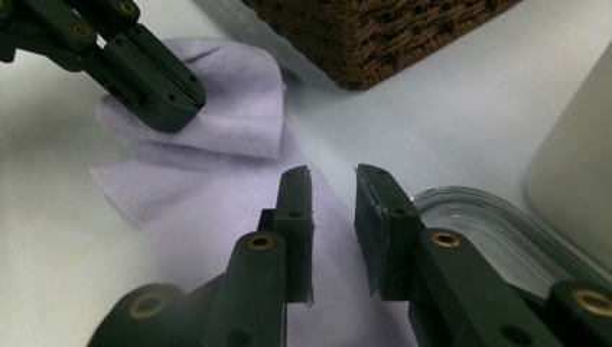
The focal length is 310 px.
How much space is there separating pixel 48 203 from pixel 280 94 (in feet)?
0.435

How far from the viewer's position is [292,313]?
0.115 meters

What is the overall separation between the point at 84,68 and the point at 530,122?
196 millimetres

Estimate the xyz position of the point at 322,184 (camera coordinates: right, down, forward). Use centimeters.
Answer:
(0.8, 0.5, 14.6)

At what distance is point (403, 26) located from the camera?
0.161 meters

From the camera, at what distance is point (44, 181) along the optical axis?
170 millimetres

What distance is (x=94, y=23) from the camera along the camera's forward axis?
137 mm

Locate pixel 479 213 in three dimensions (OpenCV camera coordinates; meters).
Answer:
(0.070, 0.016, 0.126)

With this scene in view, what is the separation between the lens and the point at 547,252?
0.114 m

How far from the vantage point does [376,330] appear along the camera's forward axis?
0.359ft

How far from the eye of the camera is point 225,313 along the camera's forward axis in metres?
0.048

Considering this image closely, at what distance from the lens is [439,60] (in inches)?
7.28

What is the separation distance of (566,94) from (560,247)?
0.293 ft

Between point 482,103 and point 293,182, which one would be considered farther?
point 482,103

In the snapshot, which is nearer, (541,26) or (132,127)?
(132,127)

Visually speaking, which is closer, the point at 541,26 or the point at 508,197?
the point at 508,197

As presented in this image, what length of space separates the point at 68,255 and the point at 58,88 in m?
0.139
